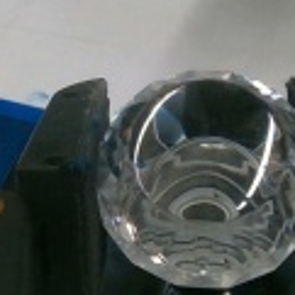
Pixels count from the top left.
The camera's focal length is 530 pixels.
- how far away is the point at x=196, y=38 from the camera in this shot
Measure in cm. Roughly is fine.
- Roughly 30 centimeters from the viewpoint.
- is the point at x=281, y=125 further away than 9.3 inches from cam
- No
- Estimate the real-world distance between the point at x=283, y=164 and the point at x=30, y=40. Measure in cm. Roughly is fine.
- 25 centimeters or so.
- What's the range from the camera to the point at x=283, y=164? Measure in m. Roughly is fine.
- I'd estimate 0.09 meters.
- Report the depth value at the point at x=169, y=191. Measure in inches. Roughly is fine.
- Maybe 4 inches.
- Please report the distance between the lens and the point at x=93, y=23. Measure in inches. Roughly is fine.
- Approximately 13 inches.
